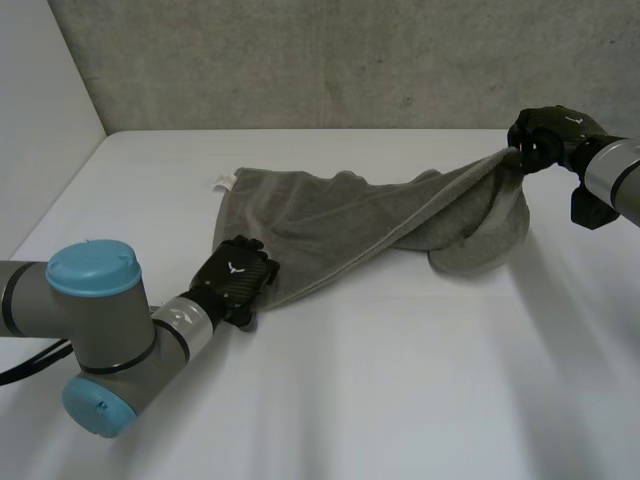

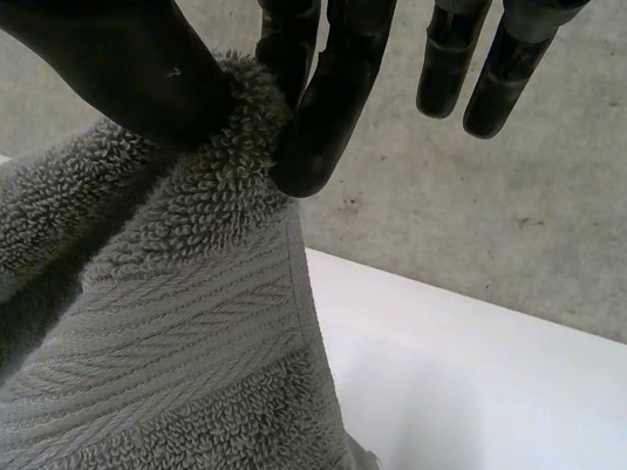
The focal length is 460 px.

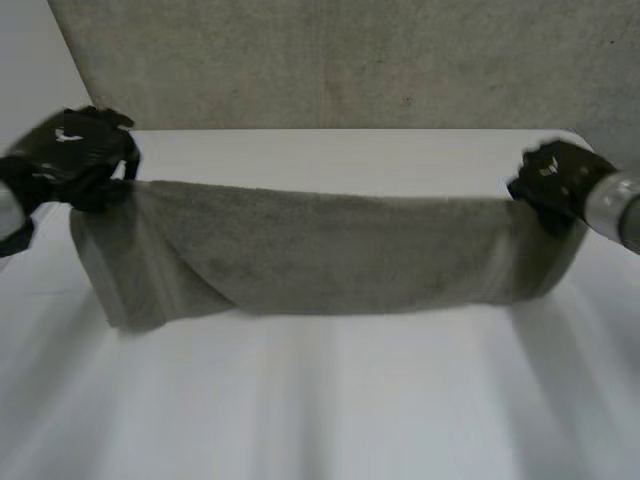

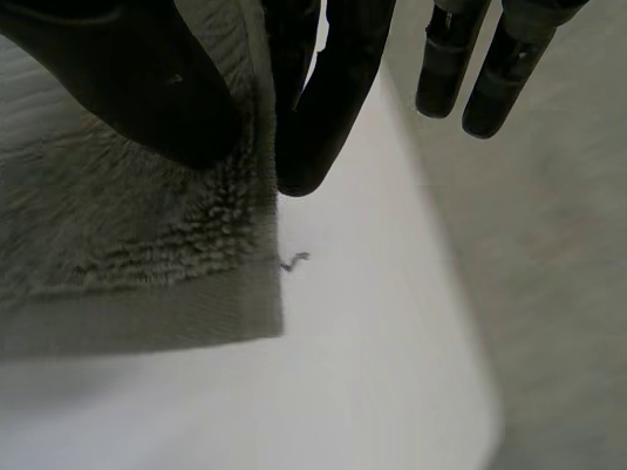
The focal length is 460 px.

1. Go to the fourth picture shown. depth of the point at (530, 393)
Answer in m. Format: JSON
{"estimate_m": 0.608}
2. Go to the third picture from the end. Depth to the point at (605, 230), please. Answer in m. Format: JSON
{"estimate_m": 0.510}
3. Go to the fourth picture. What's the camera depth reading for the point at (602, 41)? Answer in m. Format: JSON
{"estimate_m": 0.506}
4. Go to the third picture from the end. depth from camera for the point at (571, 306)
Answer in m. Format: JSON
{"estimate_m": 0.542}
